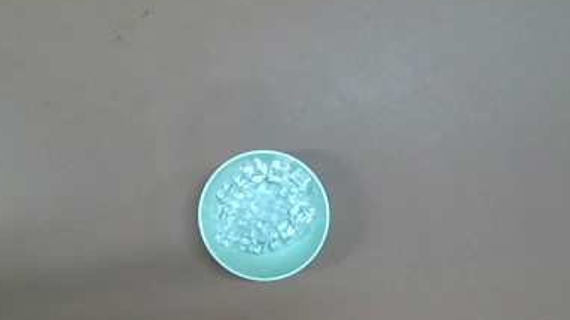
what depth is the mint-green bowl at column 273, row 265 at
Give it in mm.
around 618 millimeters
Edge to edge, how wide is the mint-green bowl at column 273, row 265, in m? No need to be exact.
around 0.14 meters
